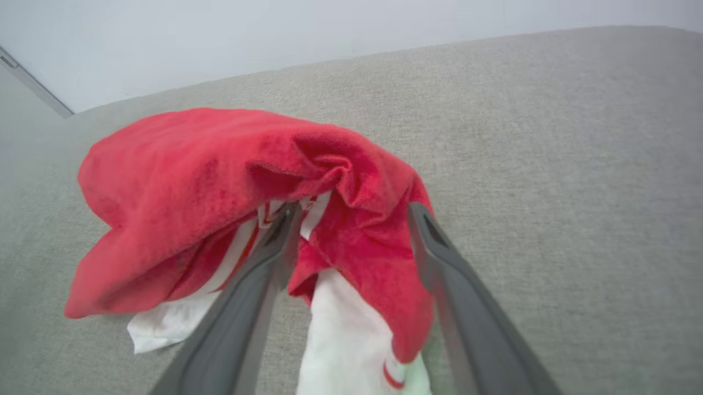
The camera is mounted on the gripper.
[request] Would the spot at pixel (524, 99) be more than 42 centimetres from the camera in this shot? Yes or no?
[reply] No
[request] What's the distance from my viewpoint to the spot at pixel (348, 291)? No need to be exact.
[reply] That's 13 centimetres.
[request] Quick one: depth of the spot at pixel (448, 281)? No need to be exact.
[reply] Looks like 7 centimetres.
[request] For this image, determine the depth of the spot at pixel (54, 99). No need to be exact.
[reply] I'd say 75 centimetres.
